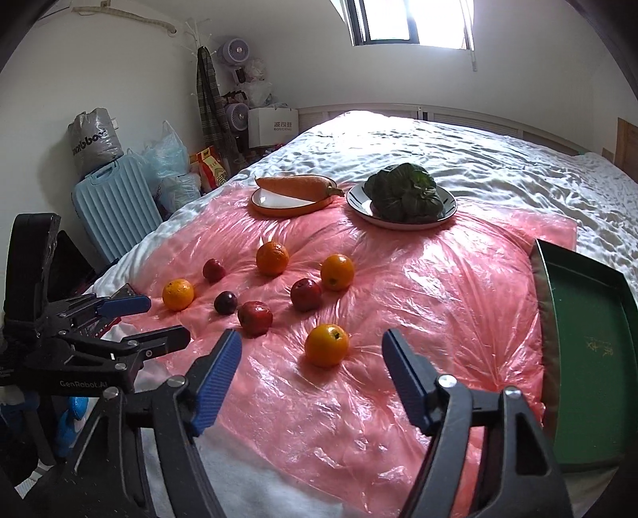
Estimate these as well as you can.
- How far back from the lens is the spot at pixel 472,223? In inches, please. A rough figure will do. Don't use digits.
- Thirteen inches
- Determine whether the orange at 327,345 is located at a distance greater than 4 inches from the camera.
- Yes
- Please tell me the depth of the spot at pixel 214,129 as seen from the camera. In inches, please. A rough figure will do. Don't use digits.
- Sixty-three inches
